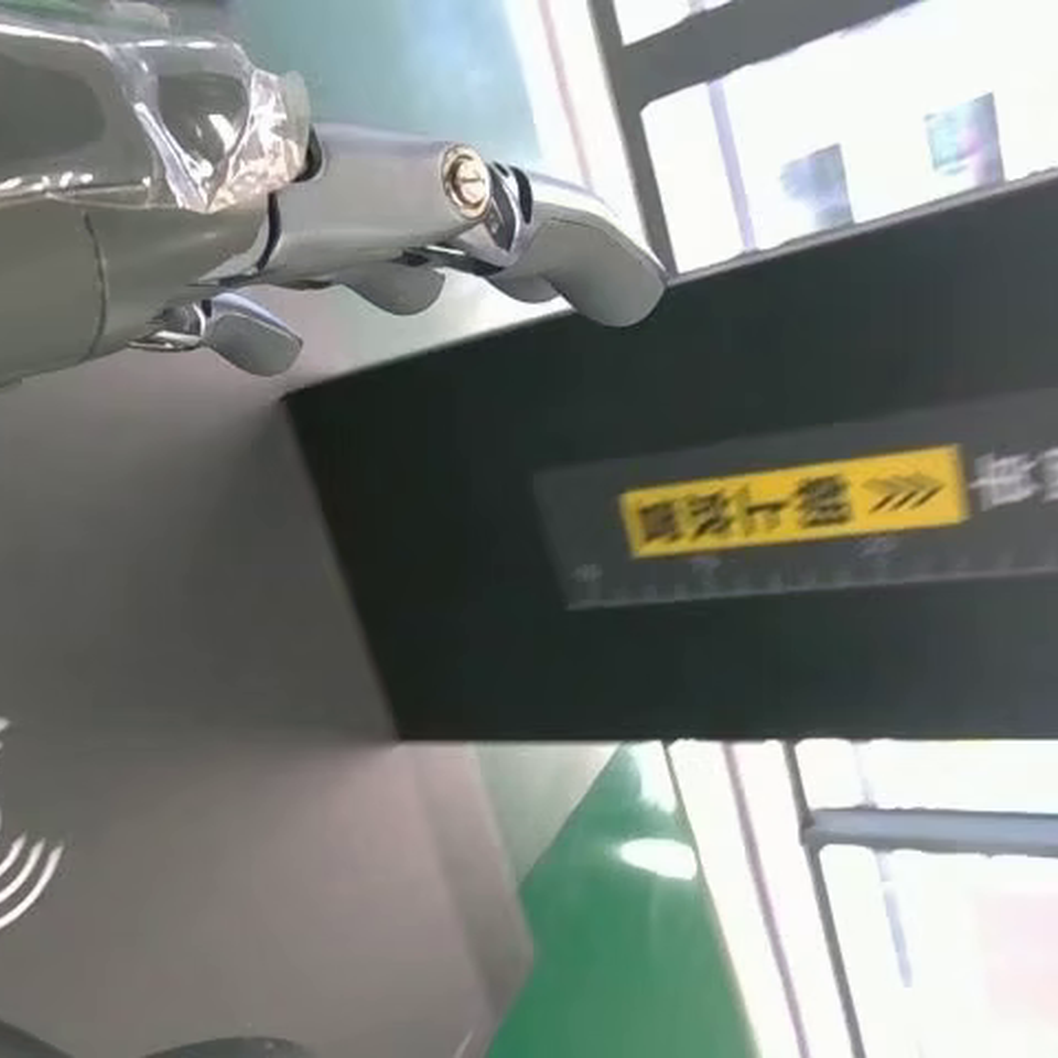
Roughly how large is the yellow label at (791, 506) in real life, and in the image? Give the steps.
True size ≈ 7.9 cm
Endpoints: (627, 529), (961, 483)
Size in pixels = sqrt((961 - 627)^2 + (529 - 483)^2) = 337 px
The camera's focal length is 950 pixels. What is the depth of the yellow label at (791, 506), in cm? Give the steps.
Distance = focal length * true size / size in pixels = 950 * 7.9 / 337 = 22.3 cm
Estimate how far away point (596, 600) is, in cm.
27.0
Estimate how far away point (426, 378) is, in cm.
27.5
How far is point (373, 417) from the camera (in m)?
0.290
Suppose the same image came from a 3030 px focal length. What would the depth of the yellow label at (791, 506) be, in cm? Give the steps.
Distance = focal length * true size / size in pixels = 3030 * 7.9 / 337 = 71.0 cm
